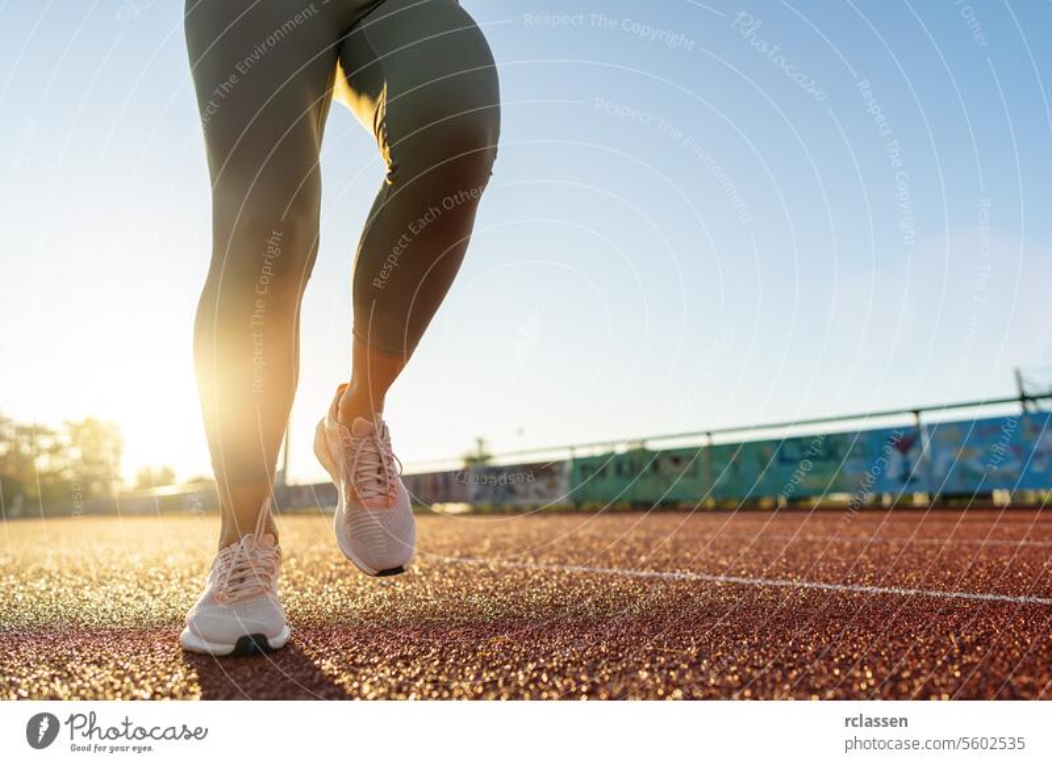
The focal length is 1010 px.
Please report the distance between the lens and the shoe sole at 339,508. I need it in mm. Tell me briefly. Maybe 1259 mm.
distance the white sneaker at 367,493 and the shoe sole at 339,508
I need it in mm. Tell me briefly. About 63 mm.
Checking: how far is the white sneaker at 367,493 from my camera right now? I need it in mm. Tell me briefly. The camera is 1217 mm from the white sneaker at 367,493.
